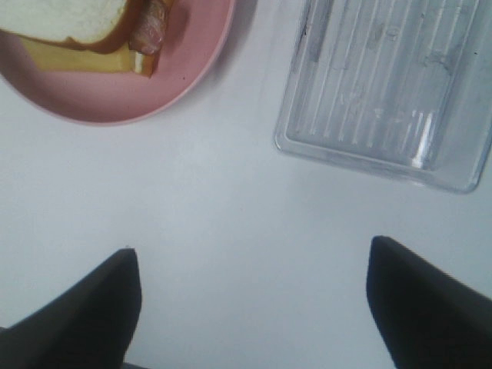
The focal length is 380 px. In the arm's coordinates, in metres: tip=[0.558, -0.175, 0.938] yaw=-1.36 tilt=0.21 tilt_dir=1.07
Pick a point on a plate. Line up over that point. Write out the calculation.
Plate: pixel (115, 104)
Spot straight below the gripper: (278, 155)
Gap right in the image ~ -0.131 m
Gap up in the image ~ 0.038 m
Image right, in the arm's axes = (cos(yaw), sin(yaw)) = (cos(-1.36), sin(-1.36)) = (0.209, -0.978)
Image up, in the arm's axes = (-sin(yaw), cos(yaw)) = (0.978, 0.209)
Move = gap right * image right + gap up * image up = -0.131 * (0.209, -0.978) + 0.038 * (0.978, 0.209) = (0.010, 0.136) m
Target = tip + move = (0.558, -0.175) + (0.010, 0.136) = (0.568, -0.039) m
Length of the move = sqrt(0.010**2 + 0.136**2) = 0.136 m
Lined up to begin with (within 0.02 m)? 0.136 >= 0.02, so no
